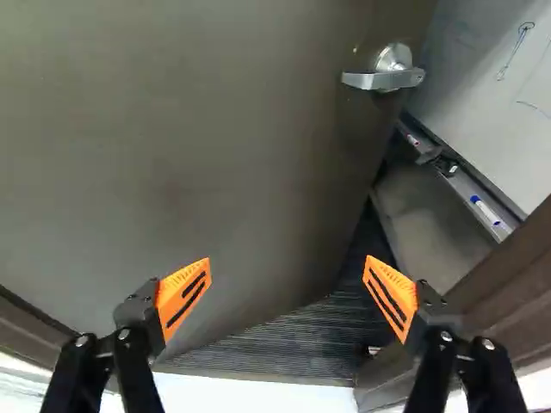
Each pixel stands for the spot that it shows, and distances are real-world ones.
The segment joining the spot at <380, 311> and the spot at <373, 273> has a length of 1040mm.
The distance between the lens and the spot at <417, 317> is 112mm.
Going straight from the spot at <492, 189> to the spot at <417, 317> covers 742mm.
From the spot at <367, 224> to the spot at <443, 348> it is 1459mm.
